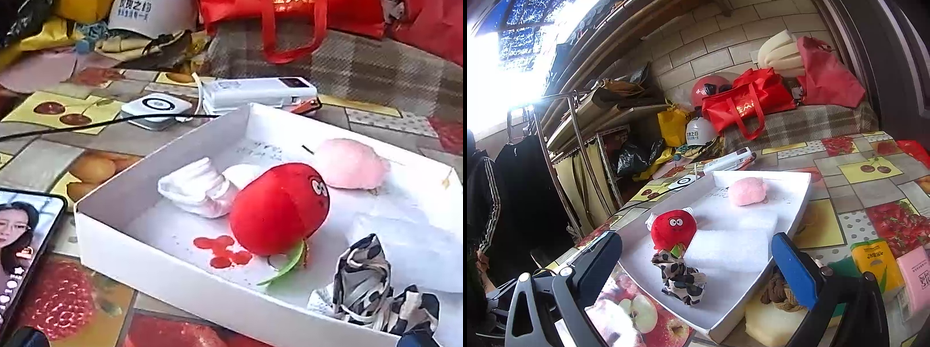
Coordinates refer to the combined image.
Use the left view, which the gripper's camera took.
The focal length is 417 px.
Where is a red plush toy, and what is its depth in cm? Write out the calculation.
Location: (277, 208)
Opposite edges: (237, 242), (322, 178)
Size in pixels = √((322 − 237)² + (242 − 178)²) = 106 px
Real size ≈ 6.7 cm
Distance from the camera = focal length × real size ÷ size in pixels = 417 × 6.7 ÷ 106 = 26.4 cm
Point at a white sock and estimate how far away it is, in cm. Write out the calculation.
Location: (194, 187)
Opposite edges: (181, 208), (218, 171)
Size in pixels = √((218 − 181)² + (208 − 171)²) = 52 px
Real size ≈ 3.9 cm
Distance from the camera = focal length × real size ÷ size in pixels = 417 × 3.9 ÷ 52 = 31.3 cm
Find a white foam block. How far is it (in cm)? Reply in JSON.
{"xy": [419, 252], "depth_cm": 24.2}
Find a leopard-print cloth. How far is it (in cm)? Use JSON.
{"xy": [368, 281], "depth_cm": 20.5}
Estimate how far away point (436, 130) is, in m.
0.619
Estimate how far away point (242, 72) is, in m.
0.817
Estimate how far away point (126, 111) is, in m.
0.467
